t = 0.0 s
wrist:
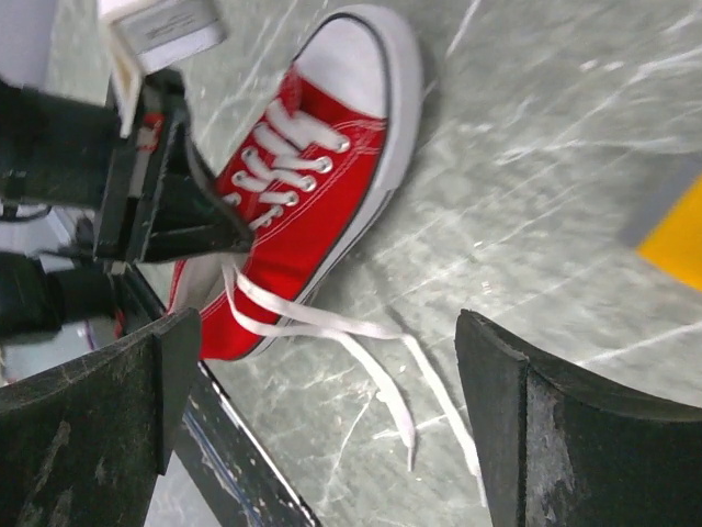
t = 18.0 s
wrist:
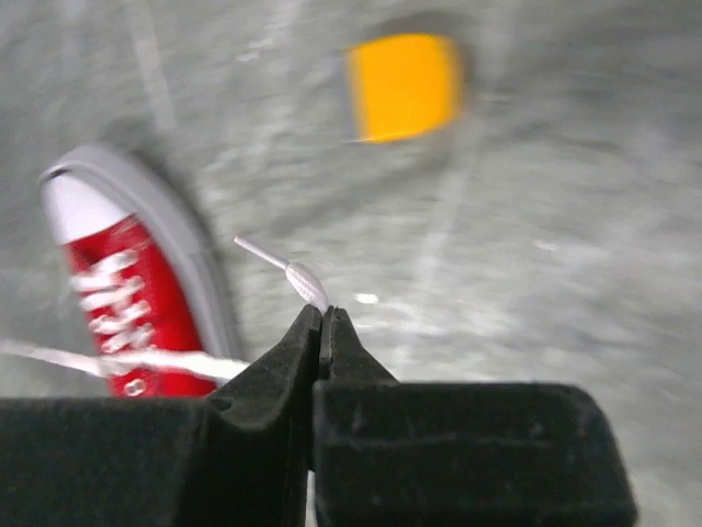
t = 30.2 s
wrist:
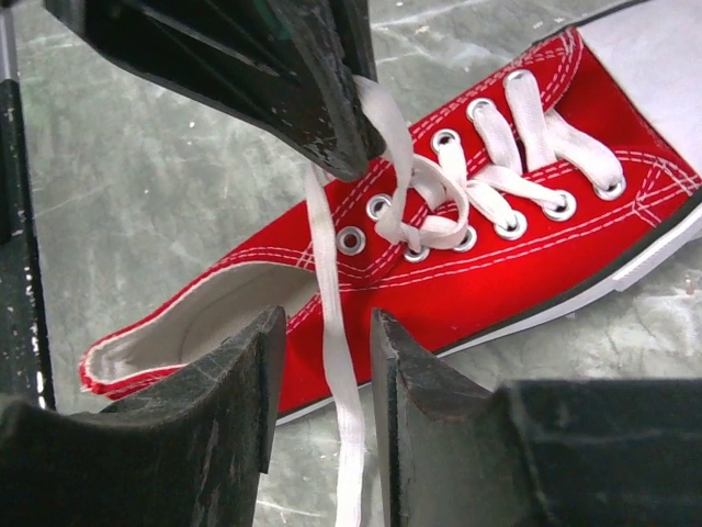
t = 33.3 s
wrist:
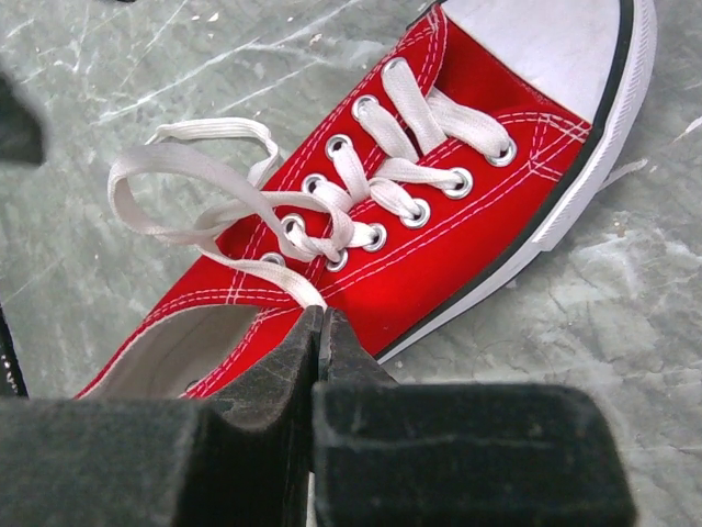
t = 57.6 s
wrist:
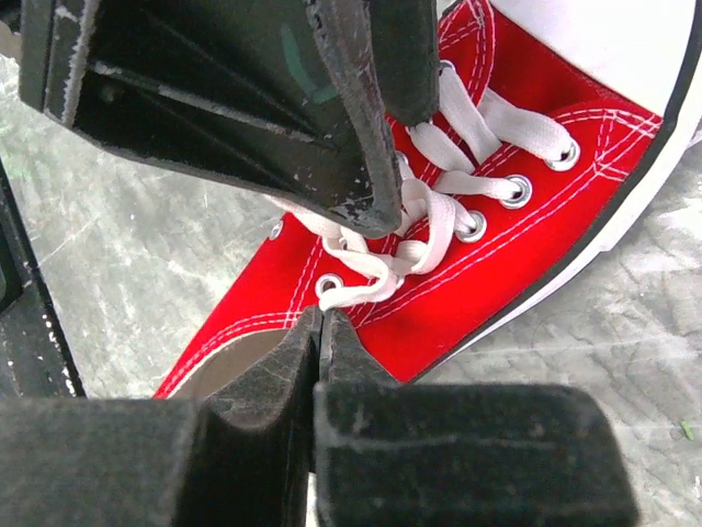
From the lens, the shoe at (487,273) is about 0.143 metres away.
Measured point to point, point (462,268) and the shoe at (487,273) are 0.008 metres apart.
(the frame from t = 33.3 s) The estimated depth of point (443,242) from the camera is 0.149 metres.
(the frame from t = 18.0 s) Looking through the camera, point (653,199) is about 0.195 metres away.
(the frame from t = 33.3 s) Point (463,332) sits 0.185 metres from the camera.
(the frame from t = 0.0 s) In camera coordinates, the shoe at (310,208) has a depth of 0.287 metres.
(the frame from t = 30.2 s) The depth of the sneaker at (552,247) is 0.150 metres.
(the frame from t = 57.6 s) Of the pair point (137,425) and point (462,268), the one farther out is point (462,268).
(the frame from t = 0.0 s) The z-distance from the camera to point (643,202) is 0.215 metres.
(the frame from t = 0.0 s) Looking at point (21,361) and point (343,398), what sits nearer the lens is point (343,398).
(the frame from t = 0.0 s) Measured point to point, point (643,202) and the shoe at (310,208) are 0.172 metres apart.
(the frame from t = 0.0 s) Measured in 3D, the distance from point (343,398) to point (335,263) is 0.106 metres.
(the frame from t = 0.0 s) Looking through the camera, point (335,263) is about 0.301 metres away.
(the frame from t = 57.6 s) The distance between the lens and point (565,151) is 0.133 metres.
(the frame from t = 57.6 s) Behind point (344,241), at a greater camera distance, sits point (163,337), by 0.094 metres.
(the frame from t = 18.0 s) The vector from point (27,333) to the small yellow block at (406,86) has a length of 0.421 metres.
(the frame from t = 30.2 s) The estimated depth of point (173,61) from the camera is 0.120 metres.
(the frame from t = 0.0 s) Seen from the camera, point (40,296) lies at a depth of 0.451 metres.
